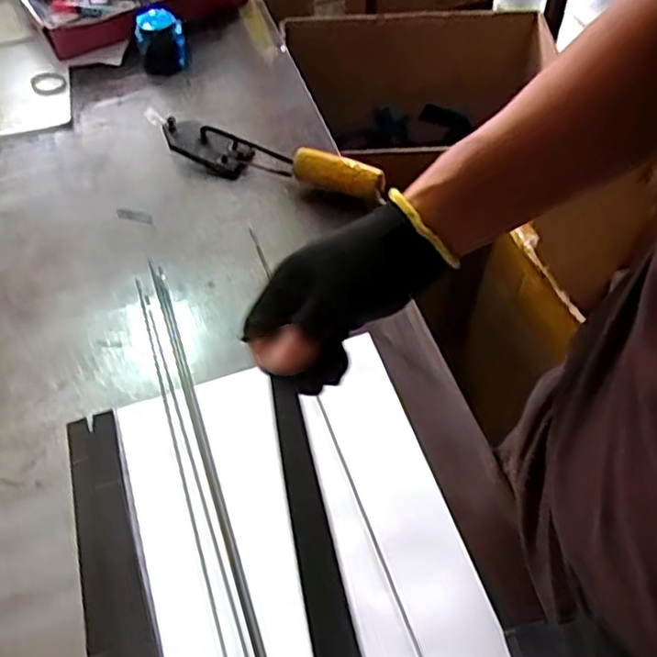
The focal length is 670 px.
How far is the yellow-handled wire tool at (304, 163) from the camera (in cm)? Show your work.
Edges: (166, 139), (385, 190)
True span across the line of sight ≈ 25.6 cm
Span in pixels = sqrt((385 - 166)^2 + (190 - 139)^2) = 225 px
Distance = focal length * true span / span in pixels = 670 * 25.6 / 225 = 76.2 cm
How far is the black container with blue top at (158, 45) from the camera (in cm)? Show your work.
Edges: (161, 6), (161, 75)
True span across the line of sight ≈ 9.3 cm
Span in pixels = 75 - 6 = 69 px
Distance = focal length * true span / span in pixels = 670 * 9.3 / 69 = 90.3 cm
